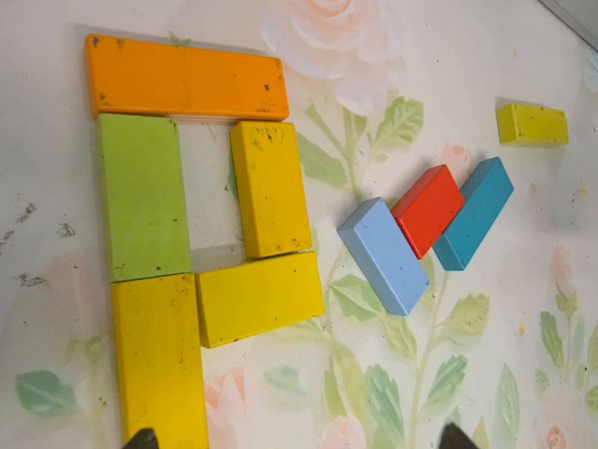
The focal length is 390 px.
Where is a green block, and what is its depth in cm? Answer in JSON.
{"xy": [141, 197], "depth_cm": 15.3}
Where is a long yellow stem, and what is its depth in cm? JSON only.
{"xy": [162, 393], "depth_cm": 14.9}
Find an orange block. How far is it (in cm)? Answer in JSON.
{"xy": [185, 77], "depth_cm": 16.8}
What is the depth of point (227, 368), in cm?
17.9
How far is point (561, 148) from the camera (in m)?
0.38
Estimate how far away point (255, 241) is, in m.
0.18
